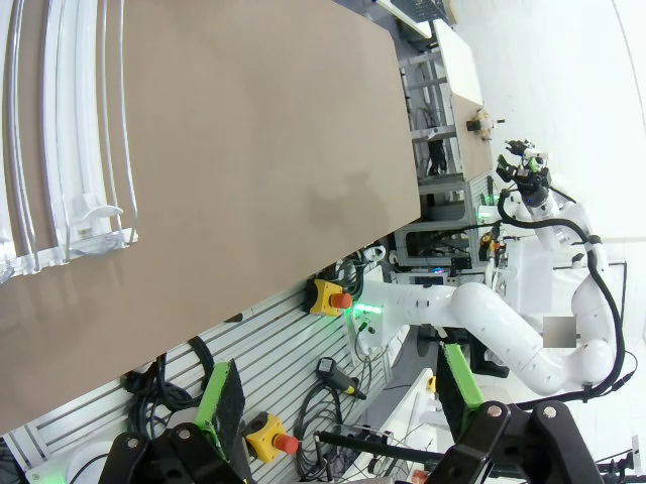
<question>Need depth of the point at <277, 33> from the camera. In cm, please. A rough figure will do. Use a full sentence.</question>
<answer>The point at <277, 33> sits 59cm from the camera.</answer>
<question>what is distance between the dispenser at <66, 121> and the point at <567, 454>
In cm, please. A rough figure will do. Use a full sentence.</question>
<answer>The dispenser at <66, 121> and the point at <567, 454> sit about 46cm from each other.</answer>
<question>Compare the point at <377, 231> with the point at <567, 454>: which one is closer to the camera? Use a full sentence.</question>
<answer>Looking at the point at <377, 231> and the point at <567, 454>, the camera sits closer to the point at <567, 454>.</answer>
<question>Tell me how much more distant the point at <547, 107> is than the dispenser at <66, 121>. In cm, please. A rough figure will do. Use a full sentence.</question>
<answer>Along the depth axis, the point at <547, 107> lies beyond the dispenser at <66, 121> by 296cm.</answer>
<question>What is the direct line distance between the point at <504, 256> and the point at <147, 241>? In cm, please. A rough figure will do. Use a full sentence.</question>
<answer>The distance separating the point at <504, 256> and the point at <147, 241> is roughly 307cm.</answer>
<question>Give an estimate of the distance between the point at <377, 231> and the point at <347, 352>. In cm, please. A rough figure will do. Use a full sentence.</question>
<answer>The direct distance between the point at <377, 231> and the point at <347, 352> works out to 36cm.</answer>
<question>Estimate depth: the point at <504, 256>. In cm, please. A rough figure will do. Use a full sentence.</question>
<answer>The point at <504, 256> has a depth from the camera of 292cm.</answer>
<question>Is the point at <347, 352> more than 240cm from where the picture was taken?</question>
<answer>No</answer>
